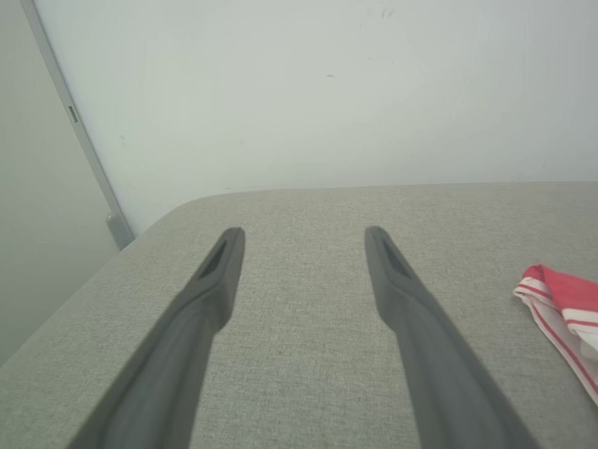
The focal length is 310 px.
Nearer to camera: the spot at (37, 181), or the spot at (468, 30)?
the spot at (468, 30)
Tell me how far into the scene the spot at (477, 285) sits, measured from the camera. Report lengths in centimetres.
approx. 26.5 centimeters
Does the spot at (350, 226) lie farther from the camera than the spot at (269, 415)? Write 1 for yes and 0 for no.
1
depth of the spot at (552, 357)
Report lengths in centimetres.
approx. 20.2 centimeters
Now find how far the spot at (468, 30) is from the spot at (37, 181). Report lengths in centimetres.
approx. 91.6 centimeters
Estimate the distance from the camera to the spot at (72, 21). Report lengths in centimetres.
approx. 63.6 centimeters
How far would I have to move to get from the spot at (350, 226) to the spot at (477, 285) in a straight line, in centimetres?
approx. 16.0 centimeters
